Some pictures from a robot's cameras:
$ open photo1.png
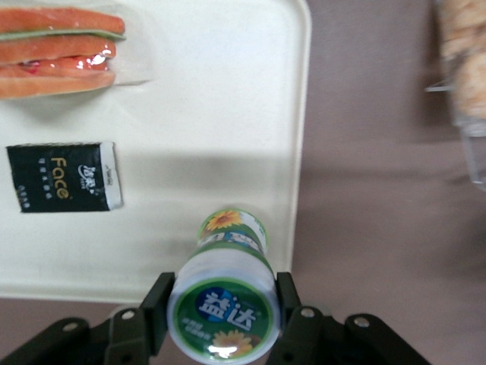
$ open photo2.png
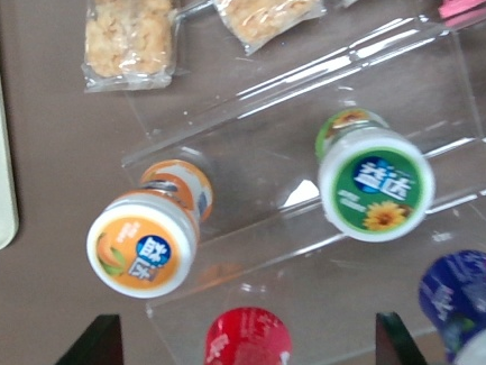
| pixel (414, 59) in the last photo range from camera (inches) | 13.2 |
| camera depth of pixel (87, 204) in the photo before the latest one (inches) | 9.3 |
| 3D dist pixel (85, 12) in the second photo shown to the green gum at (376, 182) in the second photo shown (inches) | 11.2 |
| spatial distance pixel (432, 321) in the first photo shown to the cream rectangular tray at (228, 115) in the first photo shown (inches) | 10.8 |
